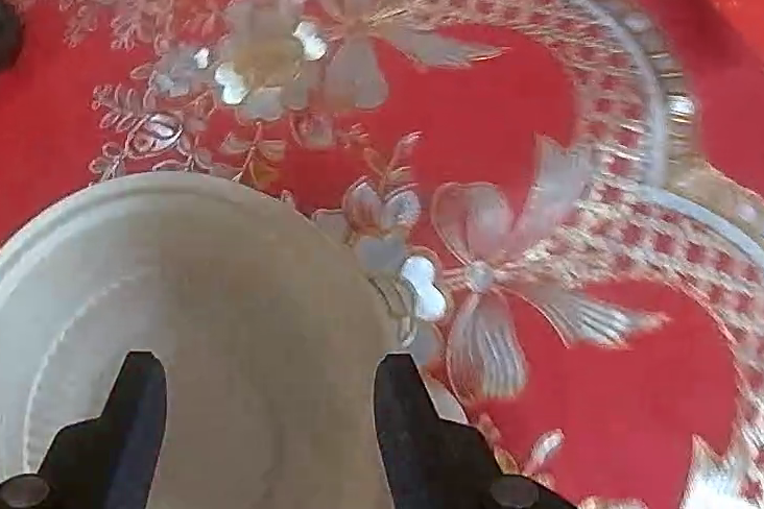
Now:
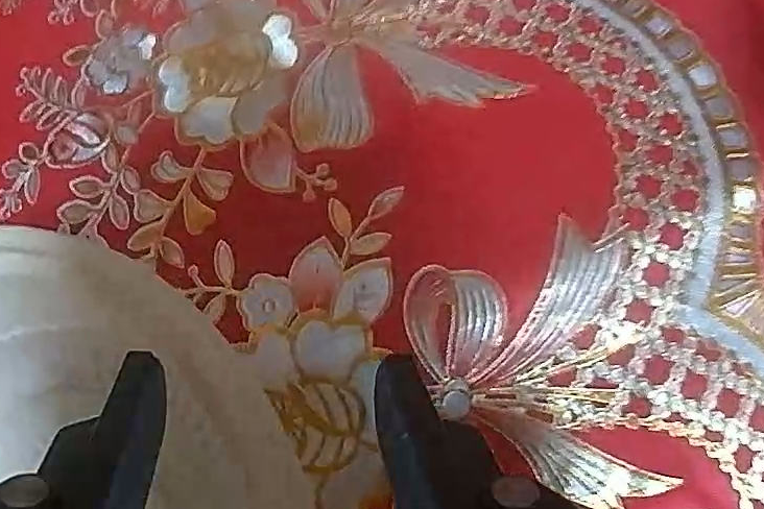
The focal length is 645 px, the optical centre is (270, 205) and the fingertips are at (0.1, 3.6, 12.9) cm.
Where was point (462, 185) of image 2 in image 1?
[463, 123]
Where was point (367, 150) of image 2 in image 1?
[388, 109]
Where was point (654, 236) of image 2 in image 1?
[614, 140]
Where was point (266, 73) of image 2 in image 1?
[302, 65]
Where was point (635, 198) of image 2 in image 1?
[595, 115]
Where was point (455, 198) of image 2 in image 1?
[459, 134]
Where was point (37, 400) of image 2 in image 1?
[139, 339]
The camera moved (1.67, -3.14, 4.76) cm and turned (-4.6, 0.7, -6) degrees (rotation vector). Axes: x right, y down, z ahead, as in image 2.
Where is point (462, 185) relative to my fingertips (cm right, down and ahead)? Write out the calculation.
Same point in image 1: (463, 123)
Lens distortion: small
Corrected for the turn = (463, 123) rotated by (4.6, -0.7, 6) degrees = (467, 91)
Parallax in y = 91 - 185 = -94 px
Pixels from centre = 91 - 205 = -114 px
Depth = (focal length * move down - pixels from centre * move ahead) / parallax = (645 * (-3.14) - (-114) * 4.76) / (-94) = (-2025.3 - (-542.64)) / (-94) = -1482.66 / (-94) = 15.8 cm
Right of the camera ≈ 4.9 cm
Down from the camera ≈ -0.5 cm
Offset = (right, down, depth) - fingertips = (4.9, -0.5, 15.8) - (0.1, 3.6, 12.9) = (4.8, -4.1, 2.9) cm
Between the fingers? no
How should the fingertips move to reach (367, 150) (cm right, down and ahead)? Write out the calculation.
Same point in image 1: (388, 109)
Lens distortion: small
Corrected for the turn = (388, 109) rotated by (4.6, -0.7, 6) degrees = (394, 68)
Parallax in y = 68 - 150 = -82 px
Pixels from centre = 68 - 205 = -137 px
Depth = (focal length * move down - pixels from centre * move ahead) / parallax = (645 * (-3.14) - (-137) * 4.76) / (-82) = (-2025.3 - (-652.12)) / (-82) = -1373.18 / (-82) = 16.7 cm
Right of the camera = (x - centre x) * depth / focal length = (367 - 270) * 16.7 / 645 = 2.5 cm
Down from the camera = (y - centre y) * depth / focal length = (150 - 205) * 16.7 / 645 = -1.4 cm
Offset = (right, down, depth) - fingertips = (2.5, -1.4, 16.7) - (0.1, 3.6, 12.9) = (2.4, -5.0, 3.8) cm
Between the fingers? no
